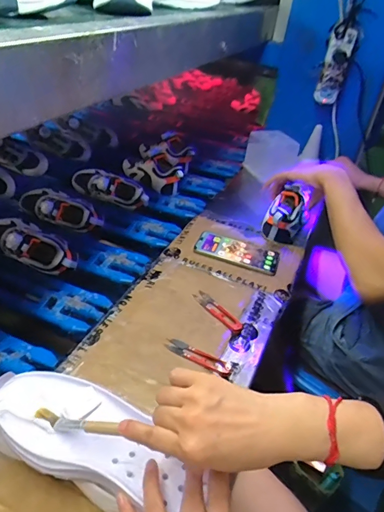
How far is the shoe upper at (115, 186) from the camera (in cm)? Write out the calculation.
Edges: (72, 176), (149, 201)
Actual size: about 19.1 cm
Apparent size = sqrt((149 - 72)^2 + (201 - 176)^2) = 81 px
Focal length: about 400 px
Depth = focal length * actual size / apparent size = 400 * 19.1 / 81 = 94.3 cm
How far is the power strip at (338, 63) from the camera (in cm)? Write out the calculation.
Edges: (347, 27), (321, 105)
Actual size: about 22.2 cm
Apparent size = sqrt((347 - 321)^2 + (105 - 27)^2) = 82 px
Depth = focal length * actual size / apparent size = 400 * 22.2 / 82 = 108.3 cm
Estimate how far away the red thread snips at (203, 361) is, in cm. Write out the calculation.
Edges: (167, 342), (232, 372)
Actual size: about 10.1 cm
Apparent size = sqrt((232 - 167)^2 + (372 - 342)^2) = 72 px
Depth = focal length * actual size / apparent size = 400 * 10.1 / 72 = 56.1 cm
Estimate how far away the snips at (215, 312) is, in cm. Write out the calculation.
Edges: (197, 293), (241, 331)
Actual size: about 9.3 cm
Apparent size = sqrt((241 - 197)^2 + (331 - 293)^2) = 58 px
Depth = focal length * actual size / apparent size = 400 * 9.3 / 58 = 64.1 cm
